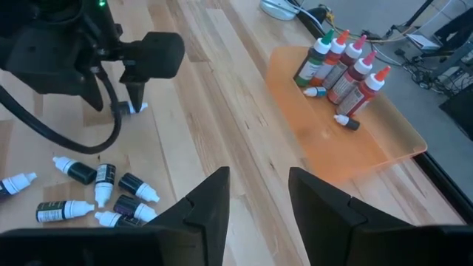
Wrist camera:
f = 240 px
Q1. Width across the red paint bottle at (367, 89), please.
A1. 3.5cm

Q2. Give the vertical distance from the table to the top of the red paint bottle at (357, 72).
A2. 10.7cm

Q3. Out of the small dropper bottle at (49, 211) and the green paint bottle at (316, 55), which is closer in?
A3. the small dropper bottle

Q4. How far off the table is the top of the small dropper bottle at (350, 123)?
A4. 1.8cm

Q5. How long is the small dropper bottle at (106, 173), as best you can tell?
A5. 4.8cm

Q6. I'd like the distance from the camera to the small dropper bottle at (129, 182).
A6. 27.1cm

